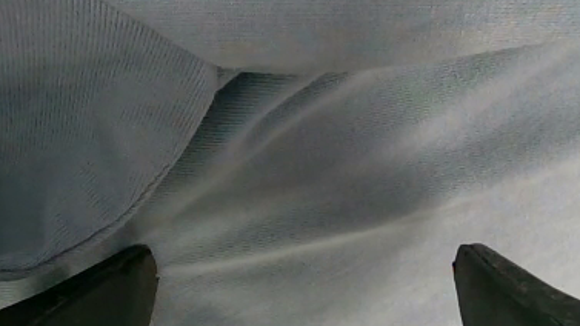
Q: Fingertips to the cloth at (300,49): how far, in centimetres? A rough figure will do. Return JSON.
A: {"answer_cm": 6}
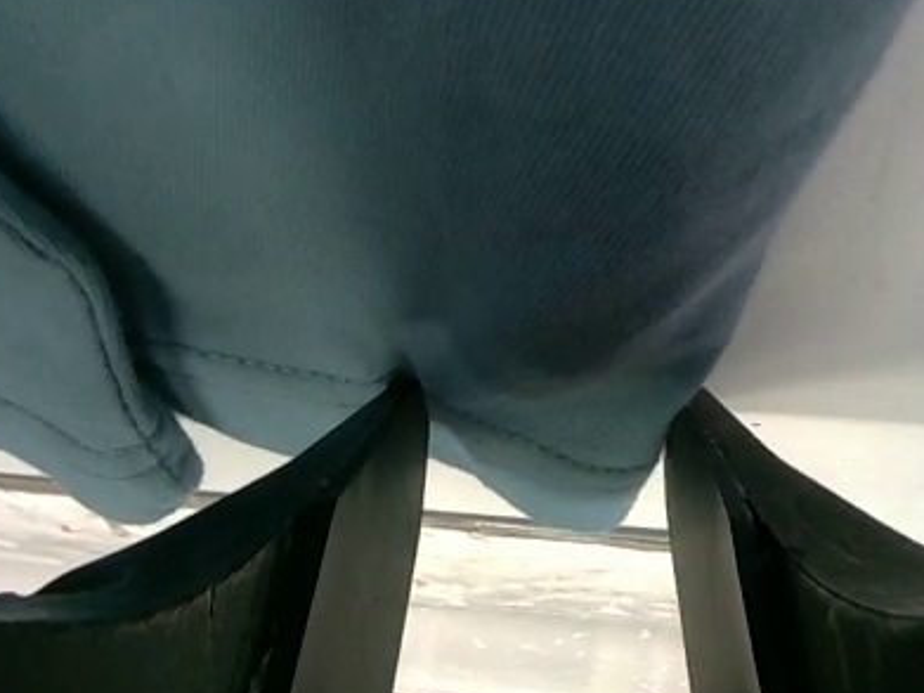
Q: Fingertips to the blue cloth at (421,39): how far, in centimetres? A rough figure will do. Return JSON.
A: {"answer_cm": 8}
